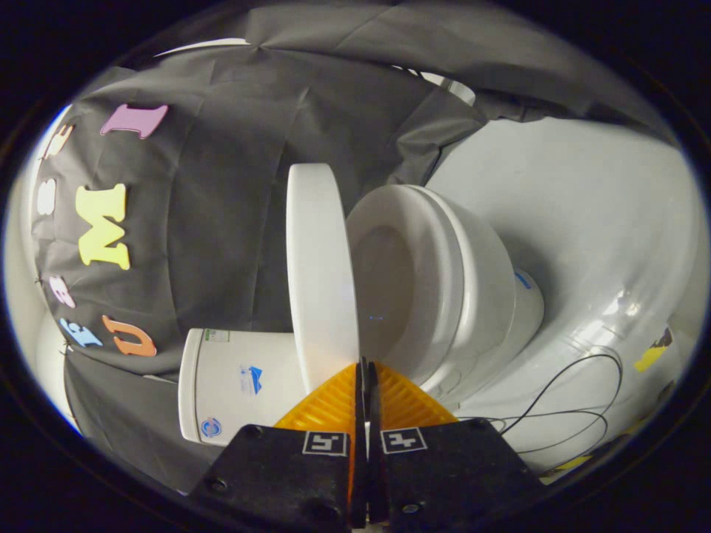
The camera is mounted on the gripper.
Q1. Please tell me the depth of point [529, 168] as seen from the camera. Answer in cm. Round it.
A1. About 41 cm.

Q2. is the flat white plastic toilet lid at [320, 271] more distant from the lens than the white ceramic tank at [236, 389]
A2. No.

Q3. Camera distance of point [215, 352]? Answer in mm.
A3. About 464 mm.

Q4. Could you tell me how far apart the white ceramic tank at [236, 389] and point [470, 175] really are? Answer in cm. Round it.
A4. About 88 cm.

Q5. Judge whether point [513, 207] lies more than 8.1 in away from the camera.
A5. Yes.

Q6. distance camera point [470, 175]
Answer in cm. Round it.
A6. About 60 cm.

